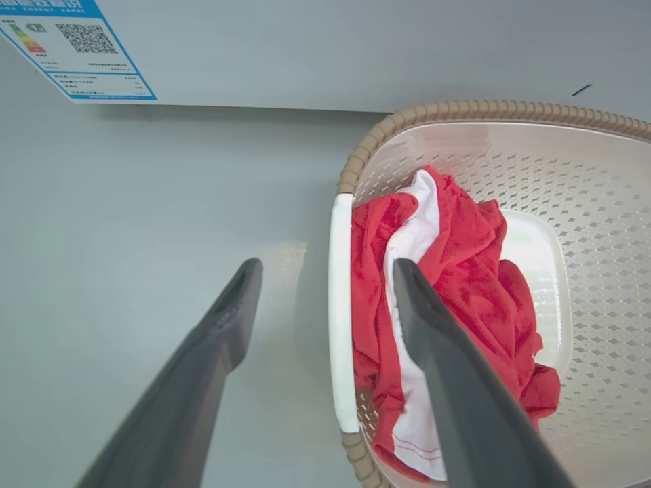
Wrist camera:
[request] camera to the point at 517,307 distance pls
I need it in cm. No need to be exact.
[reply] It's about 23 cm away.
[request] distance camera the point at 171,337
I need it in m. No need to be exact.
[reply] Roughly 0.29 m.
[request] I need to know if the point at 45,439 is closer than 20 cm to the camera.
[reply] No
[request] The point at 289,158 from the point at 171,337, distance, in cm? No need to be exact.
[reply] That's roughly 20 cm.
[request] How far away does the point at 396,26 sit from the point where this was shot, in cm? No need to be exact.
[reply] 23 cm from the camera.
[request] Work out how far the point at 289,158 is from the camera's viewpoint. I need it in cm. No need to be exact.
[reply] That's 34 cm.
